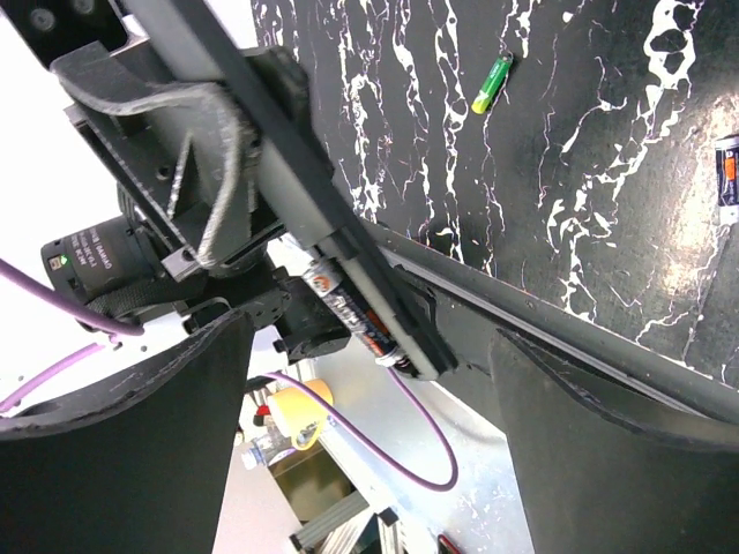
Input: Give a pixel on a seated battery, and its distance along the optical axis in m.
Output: (345, 305), 0.146 m
